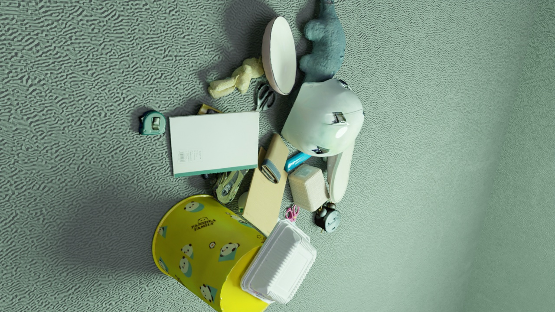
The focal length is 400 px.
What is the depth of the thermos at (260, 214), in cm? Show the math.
Opposite edges: (265, 186), (265, 235)
Real span across the line of sight ~ 14.2 cm
Span in the image = 235 - 186 = 49 px
Depth = focal length * real span / span in the image = 400 * 14.2 / 49 = 115.9 cm
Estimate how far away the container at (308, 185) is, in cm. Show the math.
Opposite edges: (302, 164), (314, 211)
Real span across the line of sight ~ 14.9 cm
Span in the image = sqrt((314 - 302)**2 + (211 - 164)**2) = 49 px
Depth = focal length * real span / span in the image = 400 * 14.9 / 49 = 121.6 cm
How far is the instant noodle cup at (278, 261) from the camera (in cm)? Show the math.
Opposite edges: (302, 230), (259, 299)
Real span across the line of sight ~ 17.2 cm
Span in the image = sqrt((302 - 259)**2 + (299 - 230)**2) = 81 px
Depth = focal length * real span / span in the image = 400 * 17.2 / 81 = 84.9 cm
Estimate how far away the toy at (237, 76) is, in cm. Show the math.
Opposite edges: (210, 95), (261, 61)
Real span across the line of sight ~ 14.8 cm
Span in the image = sqrt((261 - 210)**2 + (95 - 61)**2) = 61 px
Depth = focal length * real span / span in the image = 400 * 14.8 / 61 = 97.0 cm
